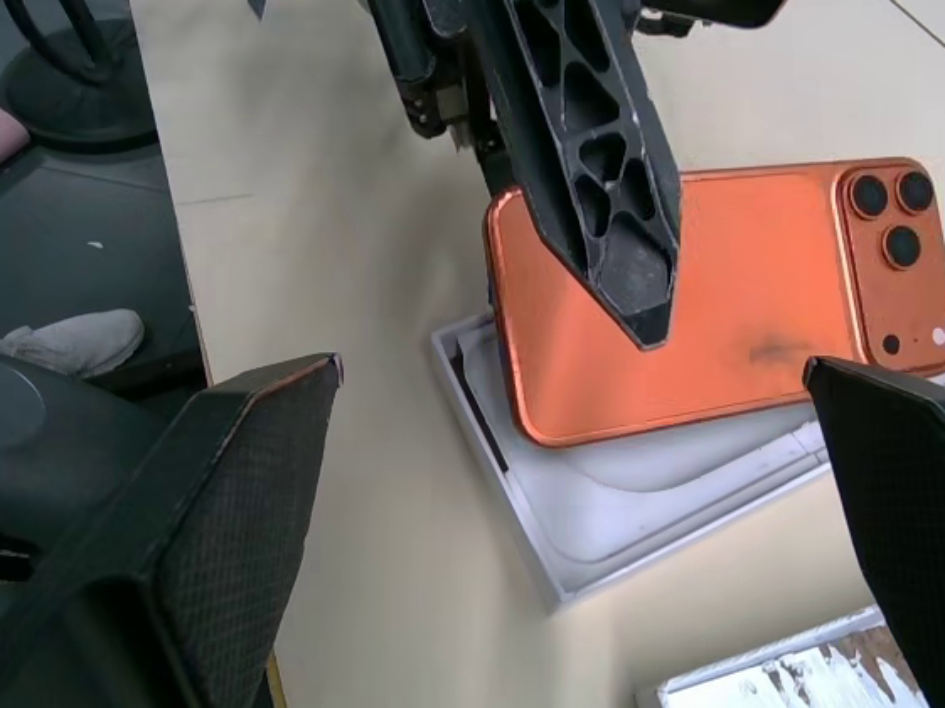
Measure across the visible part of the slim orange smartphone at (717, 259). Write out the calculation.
True span ≈ 7.6 cm
Edges: (702, 172), (743, 411)
Span in the image = √((743 - 702)² + (411 - 172)²) = 242 px
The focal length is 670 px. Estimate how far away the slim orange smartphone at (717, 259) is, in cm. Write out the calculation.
Distance from the camera = focal length × true span / span in the image = 670 × 7.6 / 242 = 21.0 cm
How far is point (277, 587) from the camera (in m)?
0.07
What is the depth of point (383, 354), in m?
0.24
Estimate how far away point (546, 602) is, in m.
0.20
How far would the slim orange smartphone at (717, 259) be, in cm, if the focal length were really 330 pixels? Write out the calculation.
Distance from the camera = focal length × true span / span in the image = 330 × 7.6 / 242 = 10.4 cm
